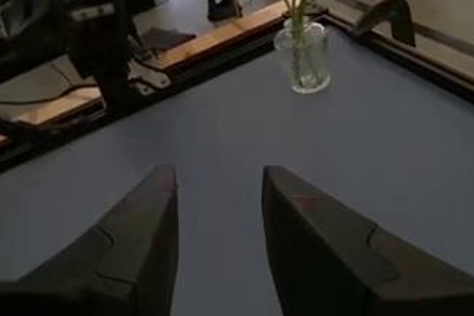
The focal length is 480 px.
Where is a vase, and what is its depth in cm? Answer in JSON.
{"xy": [302, 50], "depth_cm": 62.8}
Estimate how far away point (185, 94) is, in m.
0.771
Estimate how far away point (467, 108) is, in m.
0.528
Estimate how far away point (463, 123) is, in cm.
51.3
